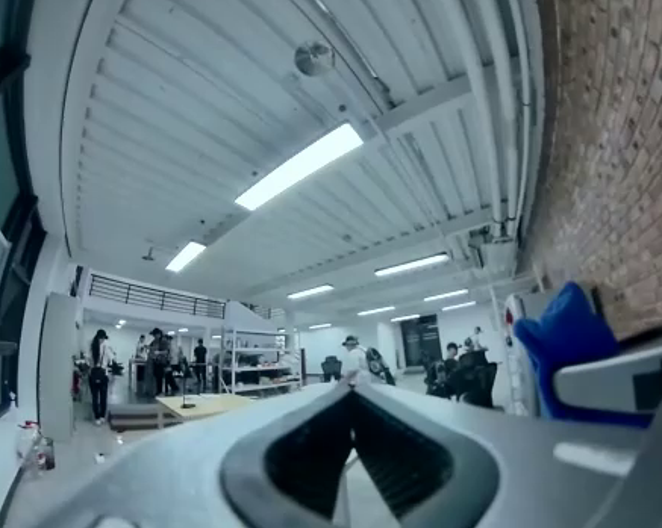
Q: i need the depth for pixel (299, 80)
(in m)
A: 1.236 m
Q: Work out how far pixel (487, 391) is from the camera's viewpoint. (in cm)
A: 166.7 cm
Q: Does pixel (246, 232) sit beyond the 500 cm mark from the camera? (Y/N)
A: N
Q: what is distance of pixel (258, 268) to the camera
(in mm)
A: 4138 mm
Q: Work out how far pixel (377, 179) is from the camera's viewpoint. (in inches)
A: 85.1 in
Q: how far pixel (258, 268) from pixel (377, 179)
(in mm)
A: 2842 mm
